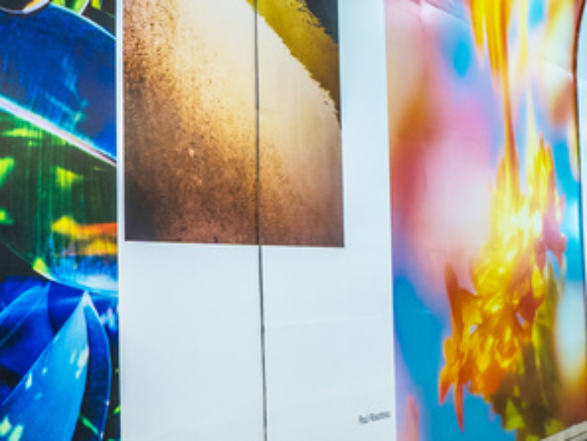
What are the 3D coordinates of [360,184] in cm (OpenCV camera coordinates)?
(46, -24, 696)

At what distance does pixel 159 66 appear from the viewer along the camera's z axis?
17.8 feet

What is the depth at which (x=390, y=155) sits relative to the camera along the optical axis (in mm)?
7308

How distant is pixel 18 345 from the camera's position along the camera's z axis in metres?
4.63

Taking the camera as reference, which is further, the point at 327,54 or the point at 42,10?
the point at 327,54

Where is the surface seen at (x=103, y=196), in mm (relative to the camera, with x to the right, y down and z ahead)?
(-892, -117, 5075)

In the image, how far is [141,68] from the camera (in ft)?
17.4

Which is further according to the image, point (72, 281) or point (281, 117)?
point (281, 117)

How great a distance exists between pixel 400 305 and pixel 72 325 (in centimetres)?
302

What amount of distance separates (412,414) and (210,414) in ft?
7.28

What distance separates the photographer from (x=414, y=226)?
24.7ft

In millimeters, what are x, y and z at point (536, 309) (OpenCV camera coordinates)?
(2226, 815, 9357)

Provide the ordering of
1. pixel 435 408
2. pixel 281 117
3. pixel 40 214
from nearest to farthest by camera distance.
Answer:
pixel 40 214 < pixel 281 117 < pixel 435 408

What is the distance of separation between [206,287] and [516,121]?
4.48 m

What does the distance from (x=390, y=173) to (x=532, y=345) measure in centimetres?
284

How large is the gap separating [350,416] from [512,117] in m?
3.59

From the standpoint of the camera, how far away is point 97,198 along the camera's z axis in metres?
5.04

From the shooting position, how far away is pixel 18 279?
4.64 metres

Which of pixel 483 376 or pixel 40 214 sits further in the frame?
pixel 483 376

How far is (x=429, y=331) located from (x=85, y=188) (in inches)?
135

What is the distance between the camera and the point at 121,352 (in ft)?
16.8

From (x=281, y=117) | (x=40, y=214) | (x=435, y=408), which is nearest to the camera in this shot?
(x=40, y=214)

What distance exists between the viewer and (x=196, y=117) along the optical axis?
18.5 ft
